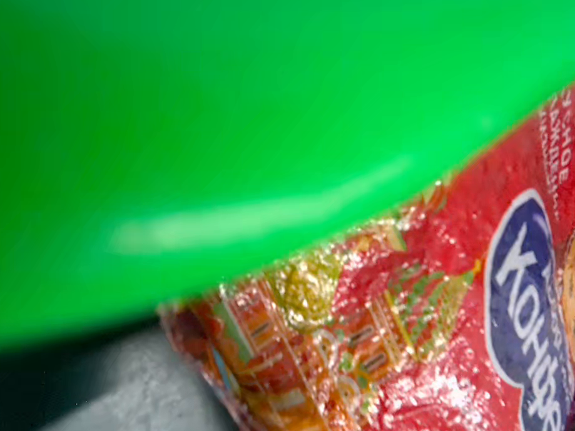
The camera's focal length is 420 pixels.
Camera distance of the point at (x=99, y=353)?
I'd estimate 10 centimeters.

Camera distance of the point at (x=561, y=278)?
I'd estimate 16 centimeters.

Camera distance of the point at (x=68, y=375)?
I'd estimate 10 centimeters.

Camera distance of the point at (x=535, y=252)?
I'd estimate 15 centimeters.

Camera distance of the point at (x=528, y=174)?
I'd estimate 14 centimeters.

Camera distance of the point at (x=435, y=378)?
I'd estimate 11 centimeters.

